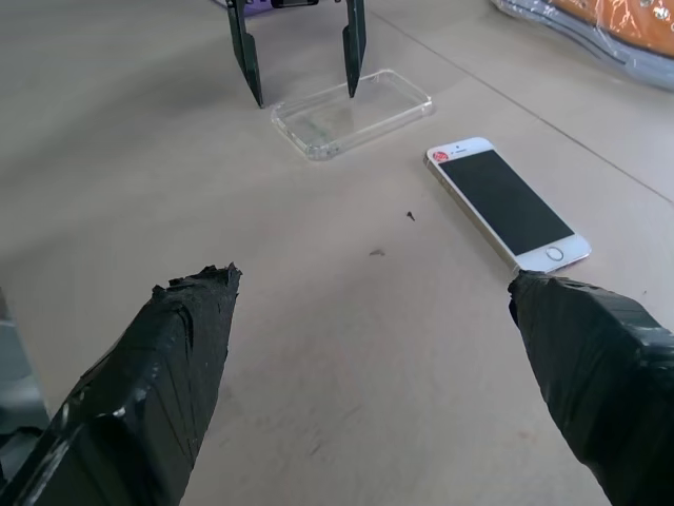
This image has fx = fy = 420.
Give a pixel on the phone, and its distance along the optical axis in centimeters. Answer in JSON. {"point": [506, 203], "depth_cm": 27.7}
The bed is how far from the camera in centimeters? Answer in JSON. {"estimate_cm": null}
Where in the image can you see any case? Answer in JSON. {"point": [353, 111]}
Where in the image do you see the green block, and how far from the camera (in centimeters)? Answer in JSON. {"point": null, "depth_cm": null}
